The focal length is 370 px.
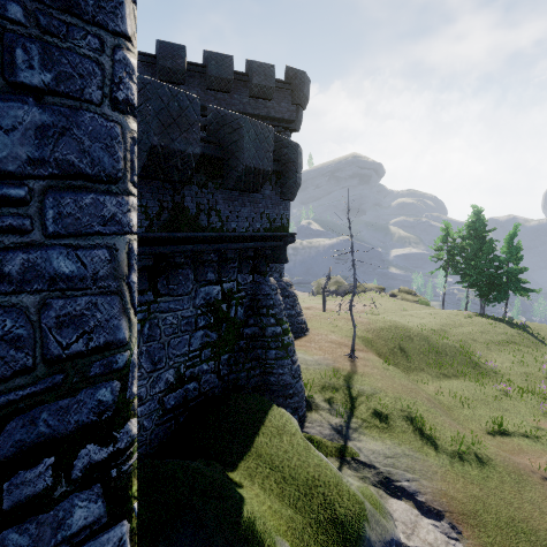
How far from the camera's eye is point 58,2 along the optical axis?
1.88 meters

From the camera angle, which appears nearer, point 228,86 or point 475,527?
point 475,527

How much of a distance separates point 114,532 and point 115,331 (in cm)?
147

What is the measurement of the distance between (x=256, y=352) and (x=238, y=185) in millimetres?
5727

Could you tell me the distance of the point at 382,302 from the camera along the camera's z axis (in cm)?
5381

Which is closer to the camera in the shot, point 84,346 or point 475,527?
point 84,346

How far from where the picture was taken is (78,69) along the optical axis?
2.01 meters

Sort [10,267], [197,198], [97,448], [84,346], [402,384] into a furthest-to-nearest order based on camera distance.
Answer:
[402,384] > [197,198] > [97,448] > [84,346] > [10,267]

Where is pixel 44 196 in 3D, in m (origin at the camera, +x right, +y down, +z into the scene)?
(-1.28, -0.43, 1.94)

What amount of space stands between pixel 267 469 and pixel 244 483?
0.75 meters

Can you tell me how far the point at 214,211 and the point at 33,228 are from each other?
810 centimetres

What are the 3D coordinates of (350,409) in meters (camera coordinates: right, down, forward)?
(2.87, 5.13, 14.44)

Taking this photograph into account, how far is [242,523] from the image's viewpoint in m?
7.30

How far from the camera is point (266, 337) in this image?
41.7 feet

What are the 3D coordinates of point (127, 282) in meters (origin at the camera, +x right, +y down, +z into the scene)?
(-1.01, 0.06, 2.48)

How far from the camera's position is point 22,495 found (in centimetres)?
205

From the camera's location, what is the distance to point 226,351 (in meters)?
11.8

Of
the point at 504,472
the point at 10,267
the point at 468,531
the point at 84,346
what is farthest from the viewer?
the point at 504,472

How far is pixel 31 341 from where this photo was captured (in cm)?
199

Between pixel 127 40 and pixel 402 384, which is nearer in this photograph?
pixel 127 40

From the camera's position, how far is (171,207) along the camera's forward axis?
8.59m

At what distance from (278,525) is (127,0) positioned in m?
9.05

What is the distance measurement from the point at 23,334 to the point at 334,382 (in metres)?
15.4
